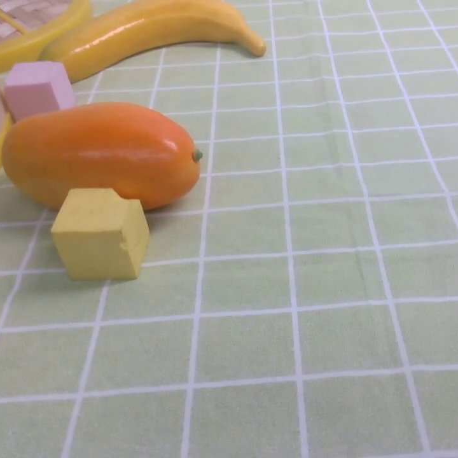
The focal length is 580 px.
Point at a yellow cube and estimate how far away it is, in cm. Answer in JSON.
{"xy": [100, 234], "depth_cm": 29.4}
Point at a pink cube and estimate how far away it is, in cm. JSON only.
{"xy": [39, 90], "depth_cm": 41.0}
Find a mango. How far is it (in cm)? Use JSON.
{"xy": [100, 152], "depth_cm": 31.7}
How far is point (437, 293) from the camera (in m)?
0.300
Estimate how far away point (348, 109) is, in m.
0.431
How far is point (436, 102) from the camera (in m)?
0.432
